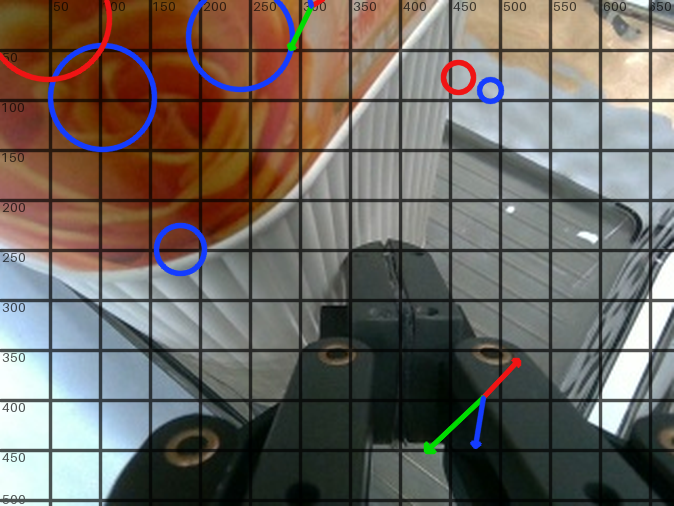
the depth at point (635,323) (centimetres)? 13.4 centimeters
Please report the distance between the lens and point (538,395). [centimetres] 6.0 centimeters
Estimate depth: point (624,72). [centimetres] 14.6 centimeters
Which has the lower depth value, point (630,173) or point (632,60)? point (632,60)
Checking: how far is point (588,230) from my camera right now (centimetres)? 18.1 centimeters
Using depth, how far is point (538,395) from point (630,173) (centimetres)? 14.8 centimeters
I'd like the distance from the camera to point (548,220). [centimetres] 18.5 centimeters
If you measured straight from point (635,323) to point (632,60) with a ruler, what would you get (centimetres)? 8.2 centimeters
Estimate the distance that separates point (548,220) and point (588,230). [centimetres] 1.6 centimeters
